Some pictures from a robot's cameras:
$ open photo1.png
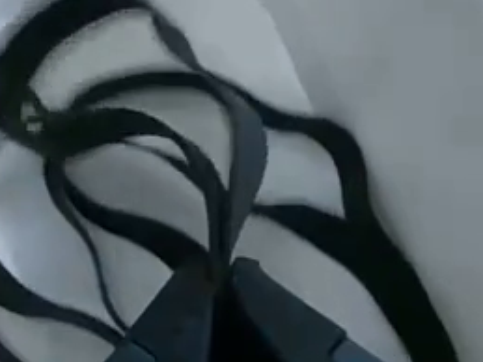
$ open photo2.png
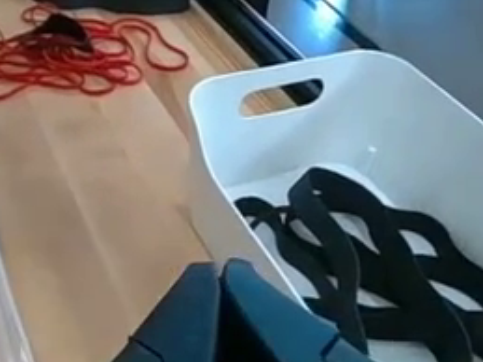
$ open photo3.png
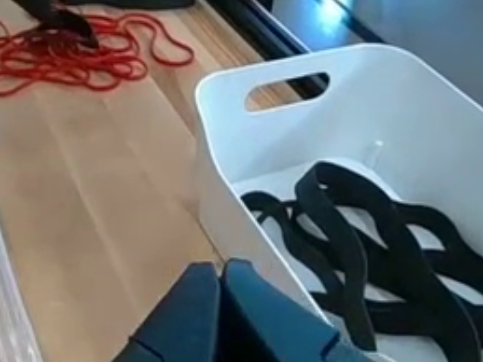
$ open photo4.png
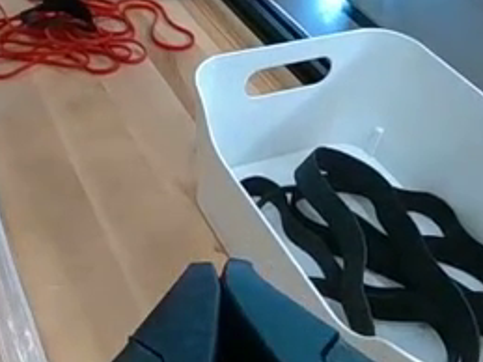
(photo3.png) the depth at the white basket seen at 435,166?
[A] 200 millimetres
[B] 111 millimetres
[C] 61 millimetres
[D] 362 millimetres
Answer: D
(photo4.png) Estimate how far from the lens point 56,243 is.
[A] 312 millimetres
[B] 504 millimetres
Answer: A
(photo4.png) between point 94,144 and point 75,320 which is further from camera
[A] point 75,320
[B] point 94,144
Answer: B
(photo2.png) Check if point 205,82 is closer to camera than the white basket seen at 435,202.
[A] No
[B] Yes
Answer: B
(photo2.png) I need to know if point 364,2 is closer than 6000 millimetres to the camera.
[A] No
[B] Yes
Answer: B
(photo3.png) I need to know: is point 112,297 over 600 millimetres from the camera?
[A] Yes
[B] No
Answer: B
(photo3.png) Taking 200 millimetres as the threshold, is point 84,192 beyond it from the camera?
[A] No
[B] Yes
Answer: B
